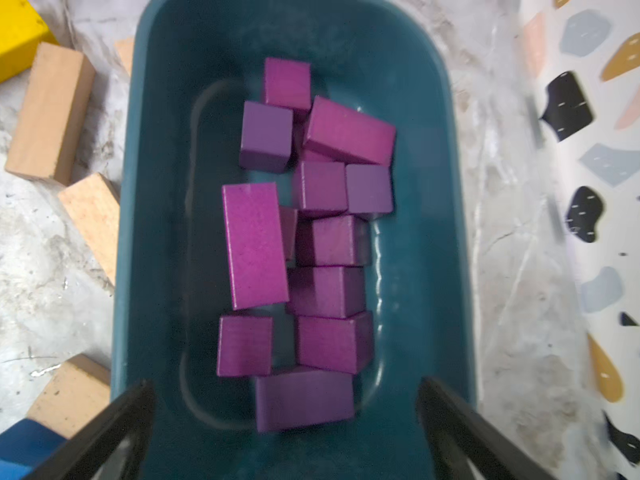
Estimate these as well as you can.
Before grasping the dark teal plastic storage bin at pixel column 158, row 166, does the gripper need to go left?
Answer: yes
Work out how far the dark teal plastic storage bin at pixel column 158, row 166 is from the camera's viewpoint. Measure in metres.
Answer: 0.136 m
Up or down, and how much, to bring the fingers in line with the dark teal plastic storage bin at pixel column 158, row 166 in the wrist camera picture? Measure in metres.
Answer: up by 0.058 m
